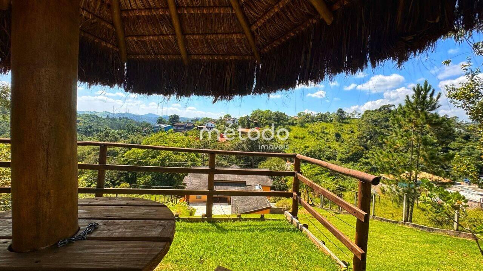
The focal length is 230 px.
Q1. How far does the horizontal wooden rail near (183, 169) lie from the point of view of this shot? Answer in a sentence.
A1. Along the camera's viewing axis, the horizontal wooden rail near (183, 169) is 2.606 m out.

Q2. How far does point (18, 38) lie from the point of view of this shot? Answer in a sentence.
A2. Along the camera's viewing axis, point (18, 38) is 0.960 m out.

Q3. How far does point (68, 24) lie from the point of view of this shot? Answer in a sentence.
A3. Along the camera's viewing axis, point (68, 24) is 1.021 m out.

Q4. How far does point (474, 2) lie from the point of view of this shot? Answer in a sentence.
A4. Along the camera's viewing axis, point (474, 2) is 1.179 m out.

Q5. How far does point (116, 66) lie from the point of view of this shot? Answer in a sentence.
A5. Along the camera's viewing axis, point (116, 66) is 2.099 m out.

